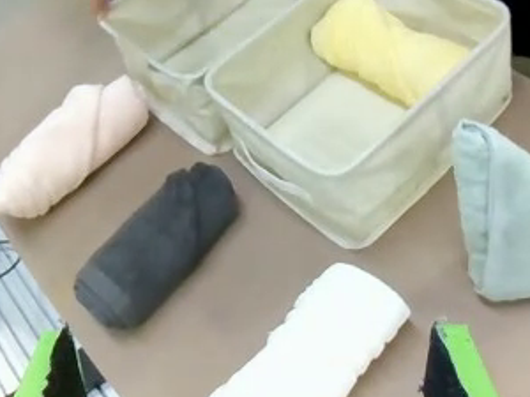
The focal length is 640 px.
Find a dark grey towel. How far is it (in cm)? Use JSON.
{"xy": [166, 235], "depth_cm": 65.9}
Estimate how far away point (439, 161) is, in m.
0.663
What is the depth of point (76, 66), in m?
0.982
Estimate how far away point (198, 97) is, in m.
0.718
